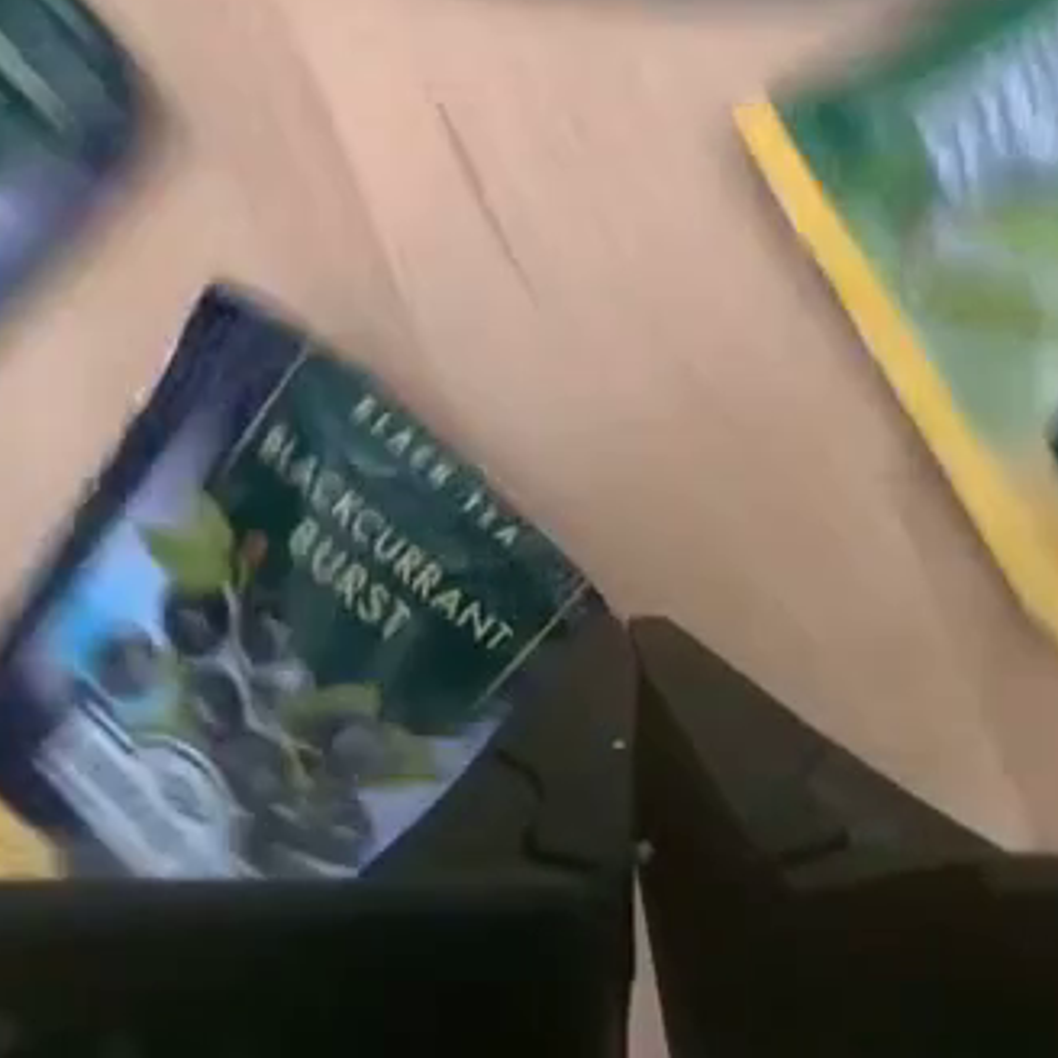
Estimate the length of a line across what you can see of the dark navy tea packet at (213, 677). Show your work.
Real size ≈ 7.4 cm
Edges: (64, 856), (424, 426)
Size in the image = sqrt((424 - 64)^2 + (856 - 426)^2) = 561 px
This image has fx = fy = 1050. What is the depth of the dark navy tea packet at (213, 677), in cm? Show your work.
Distance = focal length * real size / size in the image = 1050 * 7.4 / 561 = 13.9 cm
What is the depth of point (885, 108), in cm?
12.2
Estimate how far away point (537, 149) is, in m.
0.13
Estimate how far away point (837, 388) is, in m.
0.12
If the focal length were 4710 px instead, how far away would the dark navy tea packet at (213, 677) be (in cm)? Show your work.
Distance = focal length * real size / size in the image = 4710 * 7.4 / 561 = 62.1 cm
